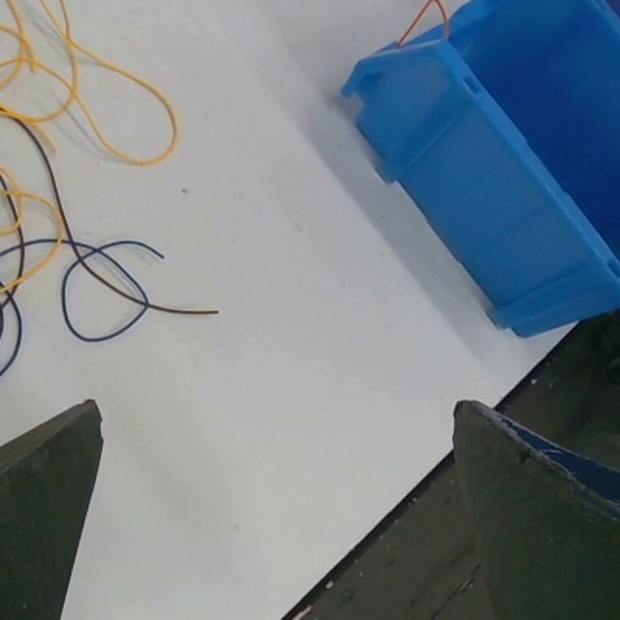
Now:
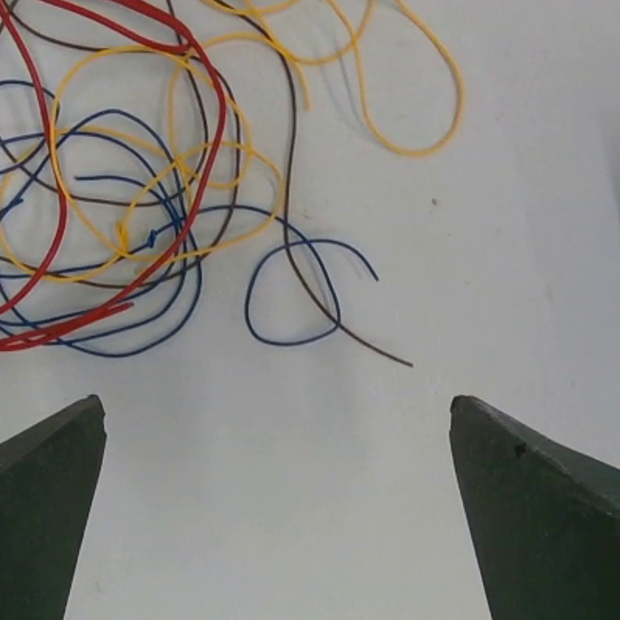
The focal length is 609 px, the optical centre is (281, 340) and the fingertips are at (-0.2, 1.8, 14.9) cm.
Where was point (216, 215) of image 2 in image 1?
[11, 255]
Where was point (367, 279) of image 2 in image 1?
[155, 261]
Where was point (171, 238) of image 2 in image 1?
out of view
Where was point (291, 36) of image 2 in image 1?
[19, 104]
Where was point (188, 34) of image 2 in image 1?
out of view
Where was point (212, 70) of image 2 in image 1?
out of view
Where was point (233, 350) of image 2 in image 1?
[69, 358]
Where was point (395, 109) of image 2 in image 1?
[125, 134]
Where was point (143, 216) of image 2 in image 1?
out of view
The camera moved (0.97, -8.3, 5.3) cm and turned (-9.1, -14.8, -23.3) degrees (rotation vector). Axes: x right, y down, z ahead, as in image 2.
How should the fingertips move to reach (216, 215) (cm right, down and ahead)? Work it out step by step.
In image 1: (11, 255)
Lens distortion: small
With the camera's turn undone = (11, 255) rotated by (9.1, 14.8, 23.3) degrees = (244, 96)
Shift in y = 96 - 215 = -119 px
Pixels from centre = 96 - 340 = -244 px
Depth = (focal length × move down - pixels from centre × move ahead) / shift = (609 × (-8.3) - (-244) × 5.3) / (-119) = (-5054.7 - (-1293.2)) / (-119) = -3761.5 / (-119) = 31.6 cm
Right of the camera = (x - centre x) × depth / focal length = (216 - 281) × 31.6 / 609 = -3.4 cm
Down from the camera = (y - centre y) × depth / focal length = (215 - 340) × 31.6 / 609 = -6.5 cm
Offset = (right, down, depth) - fingertips = (-3.4, -6.5, 31.6) - (-0.2, 1.8, 14.9) = (-3.2, -8.3, 16.7) cm
If I closed now, would that point be between the fingertips? no
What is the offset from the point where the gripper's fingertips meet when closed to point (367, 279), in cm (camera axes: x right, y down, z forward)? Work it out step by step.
In image 1: (155, 261)
Lens distortion: small
With the camera's turn undone = (155, 261) rotated by (9.1, 14.8, 23.3) degrees = (371, 150)
Shift in y = 150 - 279 = -129 px
Pixels from centre = 150 - 340 = -190 px
Depth = (focal length × move down - pixels from centre × move ahead) / shift = (609 × (-8.3) - (-190) × 5.3) / (-129) = (-5054.7 - (-1007)) / (-129) = -4047.7 / (-129) = 31.4 cm
Right of the camera = (x - centre x) × depth / focal length = (367 - 281) × 31.4 / 609 = 4.4 cm
Down from the camera = (y - centre y) × depth / focal length = (279 - 340) × 31.4 / 609 = -3.1 cm
Offset = (right, down, depth) - fingertips = (4.4, -3.1, 31.4) - (-0.2, 1.8, 14.9) = (4.6, -4.9, 16.5) cm
If I closed now, would that point be between the fingertips? no
